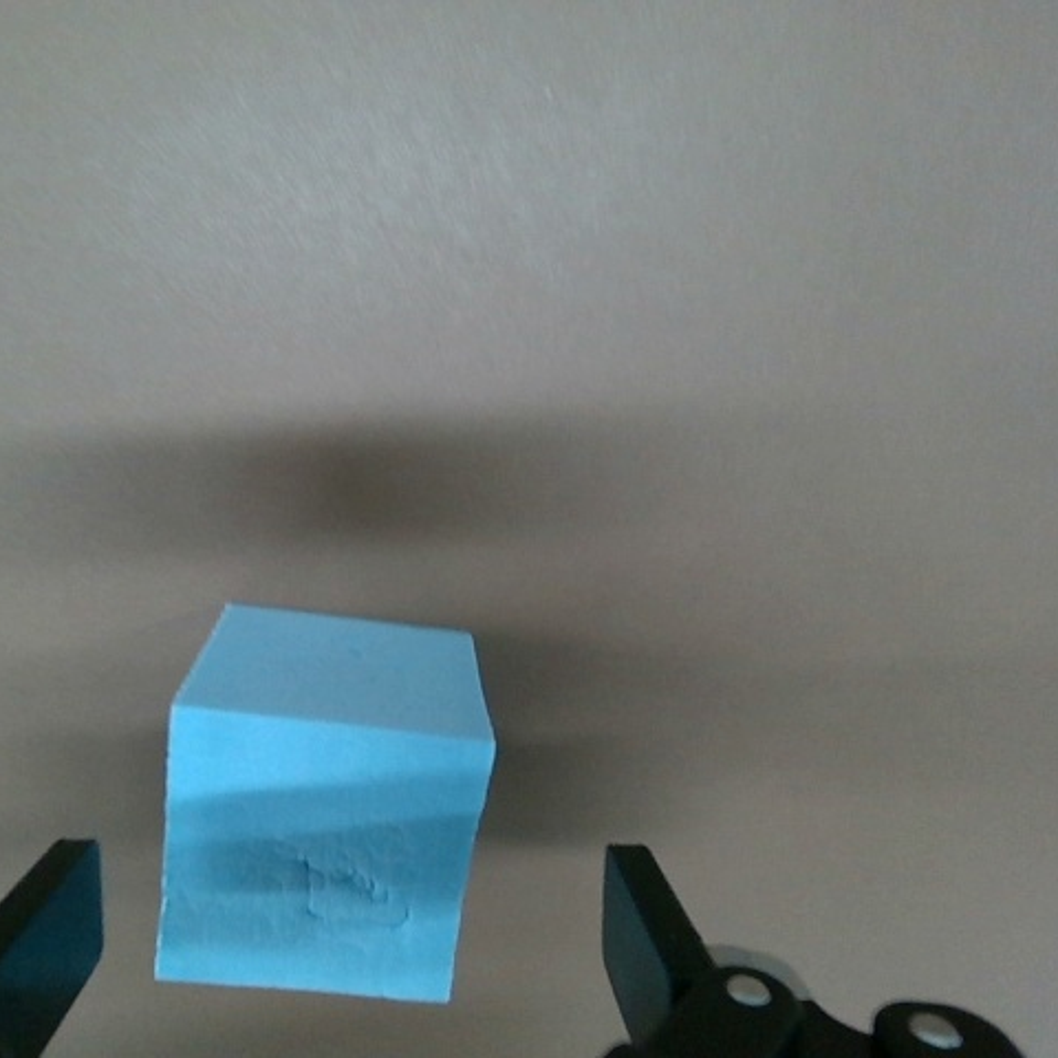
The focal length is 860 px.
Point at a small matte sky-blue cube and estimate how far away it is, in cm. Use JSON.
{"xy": [329, 759], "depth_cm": 14.7}
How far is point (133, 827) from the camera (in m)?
0.224
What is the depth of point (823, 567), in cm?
21.1
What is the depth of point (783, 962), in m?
0.242
